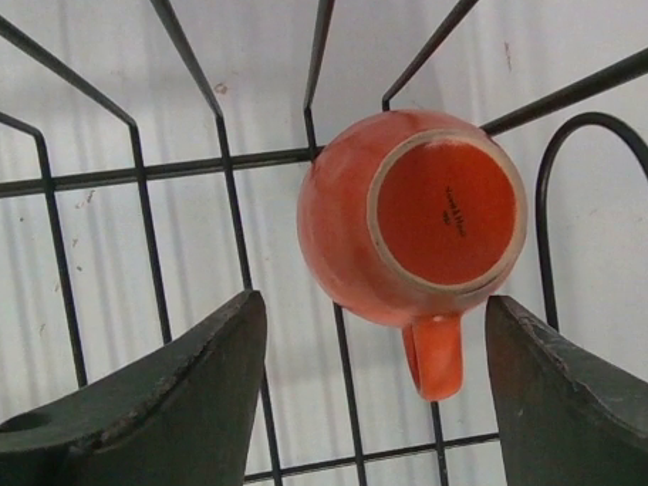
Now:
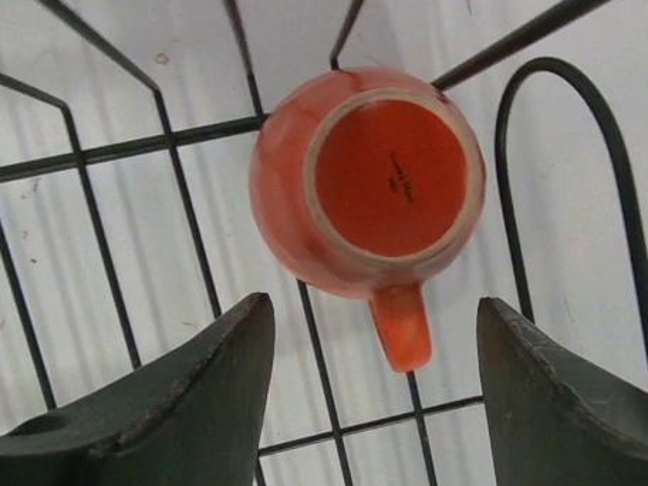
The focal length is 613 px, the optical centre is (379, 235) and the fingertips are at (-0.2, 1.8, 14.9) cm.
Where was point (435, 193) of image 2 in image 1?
[485, 229]
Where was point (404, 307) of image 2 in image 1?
[442, 336]
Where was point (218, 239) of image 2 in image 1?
[257, 261]
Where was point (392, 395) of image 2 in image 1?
[415, 427]
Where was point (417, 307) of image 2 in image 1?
[454, 338]
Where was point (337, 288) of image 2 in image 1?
[378, 314]
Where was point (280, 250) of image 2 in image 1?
[327, 273]
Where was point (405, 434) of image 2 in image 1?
[425, 465]
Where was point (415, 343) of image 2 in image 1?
[448, 372]
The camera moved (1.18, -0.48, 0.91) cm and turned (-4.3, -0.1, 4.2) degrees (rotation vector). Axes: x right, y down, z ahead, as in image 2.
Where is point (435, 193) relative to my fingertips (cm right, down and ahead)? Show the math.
Same point in image 1: (485, 229)
Lens distortion: small
Without the rotation = (485, 229) rotated by (4.3, 0.1, -4.2) degrees = (484, 175)
Shift in x = 484 - 435 = 49 px
Pixels from centre = 484 - 379 = 105 px
Depth = (focal length * move right - pixels from centre * move ahead) / shift = (613 * 1.18 - 105 * 0.91) / 49 = (723.34 - 95.55) / 49 = 627.79 / 49 = 12.8 cm
Right of the camera = (x - centre x) * depth / focal length = (435 - 379) * 12.8 / 613 = 1.2 cm
Down from the camera = (y - centre y) * depth / focal length = (193 - 235) * 12.8 / 613 = -0.9 cm
From the fingertips = (right, down, depth) - fingertips = (1.2, -0.9, 12.8) - (-0.2, 1.8, 14.9) = (1.4, -2.7, -2.1) cm
If I closed now, would that point be between the fingertips? no
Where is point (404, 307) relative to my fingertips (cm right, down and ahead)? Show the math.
Same point in image 1: (442, 336)
Lens distortion: small
Without the rotation = (442, 336) rotated by (4.3, 0.1, -4.2) degrees = (448, 284)
Shift in x = 448 - 404 = 44 px
Pixels from centre = 448 - 379 = 69 px
Depth = (focal length * move right - pixels from centre * move ahead) / shift = (613 * 1.18 - 69 * 0.91) / 44 = (723.34 - 62.79) / 44 = 660.55 / 44 = 15.0 cm
Right of the camera = (x - centre x) * depth / focal length = (404 - 379) * 15.0 / 613 = 0.6 cm
Down from the camera = (y - centre y) * depth / focal length = (307 - 235) * 15.0 / 613 = 1.8 cm
From the fingertips = (right, down, depth) - fingertips = (0.6, 1.8, 15.0) - (-0.2, 1.8, 14.9) = (0.8, 0.0, 0.1) cm
If I closed now, would that point be between the fingertips? yes
